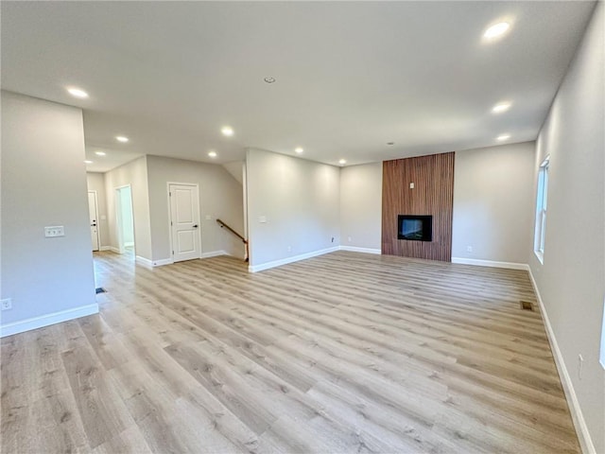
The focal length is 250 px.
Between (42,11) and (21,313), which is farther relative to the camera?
(21,313)

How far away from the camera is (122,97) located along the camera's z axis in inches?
118

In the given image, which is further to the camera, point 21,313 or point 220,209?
point 220,209

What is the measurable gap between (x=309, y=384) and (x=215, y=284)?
10.7ft

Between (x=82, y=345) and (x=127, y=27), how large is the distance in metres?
2.99

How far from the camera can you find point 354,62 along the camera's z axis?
2.32 m

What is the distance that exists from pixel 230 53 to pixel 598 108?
8.66ft

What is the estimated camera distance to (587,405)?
57.4 inches

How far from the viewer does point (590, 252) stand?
1569mm

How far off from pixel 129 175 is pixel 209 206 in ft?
7.42

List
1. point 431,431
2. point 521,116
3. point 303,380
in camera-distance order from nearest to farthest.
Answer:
point 431,431 → point 303,380 → point 521,116

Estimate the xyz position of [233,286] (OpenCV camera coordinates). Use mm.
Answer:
(-1279, 1088, 4668)

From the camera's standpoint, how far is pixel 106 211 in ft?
29.0

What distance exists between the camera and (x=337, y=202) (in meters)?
8.39

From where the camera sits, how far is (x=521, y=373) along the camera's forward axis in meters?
2.13

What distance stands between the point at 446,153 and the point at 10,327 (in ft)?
27.2

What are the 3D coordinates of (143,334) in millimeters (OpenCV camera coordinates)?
(-1804, 1215, 2871)

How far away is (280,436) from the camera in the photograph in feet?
5.12

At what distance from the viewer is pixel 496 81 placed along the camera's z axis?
268 cm

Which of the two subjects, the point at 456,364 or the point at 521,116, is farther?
the point at 521,116

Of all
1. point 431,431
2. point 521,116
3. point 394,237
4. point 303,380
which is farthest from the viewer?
point 394,237

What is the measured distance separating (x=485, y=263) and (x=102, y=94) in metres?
7.58

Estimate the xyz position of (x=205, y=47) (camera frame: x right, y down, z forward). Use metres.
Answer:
(-0.80, -1.48, 2.09)
